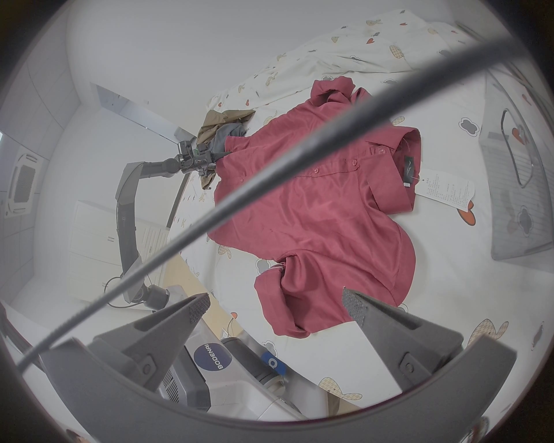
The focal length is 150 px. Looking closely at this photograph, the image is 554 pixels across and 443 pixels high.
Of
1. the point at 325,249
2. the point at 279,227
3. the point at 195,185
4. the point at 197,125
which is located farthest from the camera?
the point at 197,125

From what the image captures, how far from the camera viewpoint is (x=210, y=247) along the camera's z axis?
0.535m

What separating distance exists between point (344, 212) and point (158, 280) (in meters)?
3.178

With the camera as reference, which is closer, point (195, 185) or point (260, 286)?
point (260, 286)

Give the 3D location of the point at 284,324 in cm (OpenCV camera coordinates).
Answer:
(1.3, 15.9, 20.7)

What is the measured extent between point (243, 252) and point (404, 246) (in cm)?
35.8

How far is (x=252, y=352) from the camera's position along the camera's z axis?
33.2 cm

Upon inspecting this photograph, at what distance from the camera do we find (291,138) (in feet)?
1.279

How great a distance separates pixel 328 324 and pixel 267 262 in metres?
0.184

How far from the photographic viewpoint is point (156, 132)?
8.884ft

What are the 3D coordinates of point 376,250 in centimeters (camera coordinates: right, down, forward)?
(12.7, 3.6, 16.7)

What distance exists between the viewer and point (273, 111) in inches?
21.78

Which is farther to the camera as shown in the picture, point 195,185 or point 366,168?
point 195,185

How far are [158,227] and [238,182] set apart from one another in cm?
262.4

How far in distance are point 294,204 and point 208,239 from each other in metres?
0.406

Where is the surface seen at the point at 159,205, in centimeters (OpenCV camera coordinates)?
(-238.8, -33.8, 256.8)

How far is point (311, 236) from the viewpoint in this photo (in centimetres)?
25.8

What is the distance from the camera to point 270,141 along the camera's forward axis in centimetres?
46.0

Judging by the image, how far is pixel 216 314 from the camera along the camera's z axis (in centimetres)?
99.6

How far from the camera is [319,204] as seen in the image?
0.269m

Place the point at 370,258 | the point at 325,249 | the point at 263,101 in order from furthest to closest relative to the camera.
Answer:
the point at 263,101
the point at 325,249
the point at 370,258

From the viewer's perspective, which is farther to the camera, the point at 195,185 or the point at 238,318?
the point at 195,185

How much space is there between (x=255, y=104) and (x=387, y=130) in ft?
2.646
